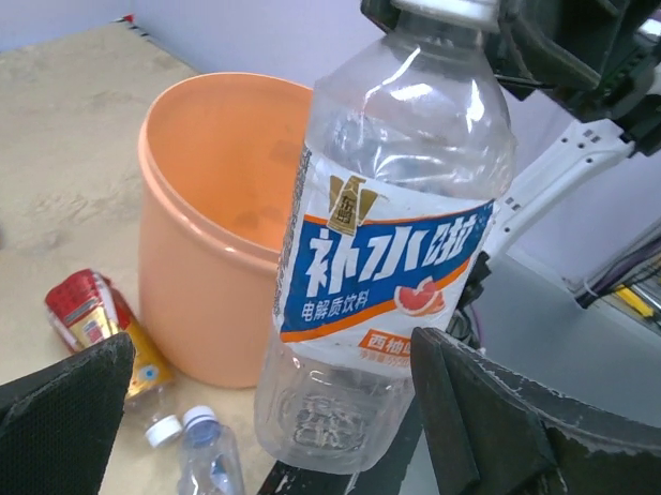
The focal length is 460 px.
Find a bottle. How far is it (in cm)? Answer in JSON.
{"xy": [404, 176], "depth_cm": 12.1}
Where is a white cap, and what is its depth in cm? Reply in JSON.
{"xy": [164, 429], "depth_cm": 41.1}
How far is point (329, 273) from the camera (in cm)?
13.9
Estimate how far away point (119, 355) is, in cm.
13.1
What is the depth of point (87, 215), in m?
0.582
